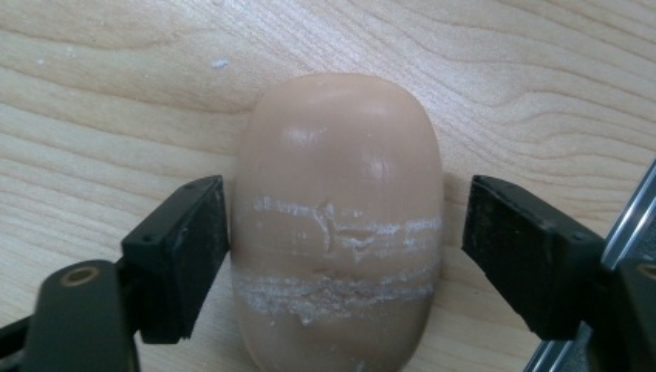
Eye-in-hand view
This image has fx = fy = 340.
Input: Find which of the surface at (526, 347) and the soap bar located at (338, 225) lies farther from the camera.
A: the soap bar located at (338, 225)
B: the surface at (526, 347)
Output: B
Input: What's the distance to the surface at (242, 113) from the camera position?
A: 19 centimetres
B: 10 centimetres
Output: B
Input: Distance of the surface at (23, 110) from the lens?
A: 38 centimetres
B: 16 centimetres
C: 24 centimetres
D: 10 centimetres
Output: D
Input: Roughly how far is the surface at (508, 110) from the surface at (511, 174) in the actual scene?
A: 2 centimetres
B: 3 centimetres
Output: A
Input: Distance of the surface at (447, 214) from the lens?
A: 44 centimetres
B: 20 centimetres
C: 9 centimetres
D: 95 centimetres
Output: C
Input: What is the distance between the camera and the surface at (508, 110)?
A: 10 centimetres
B: 3 centimetres
C: 6 centimetres
Output: A
Input: What distance separates the surface at (187, 47) from the camera?
A: 3 centimetres
B: 10 centimetres
C: 5 centimetres
Output: B
Input: Now find how far the soap bar located at (338, 225) is from the surface at (242, 113).
A: 2 centimetres
B: 11 centimetres
C: 5 centimetres
D: 1 centimetre
Output: C
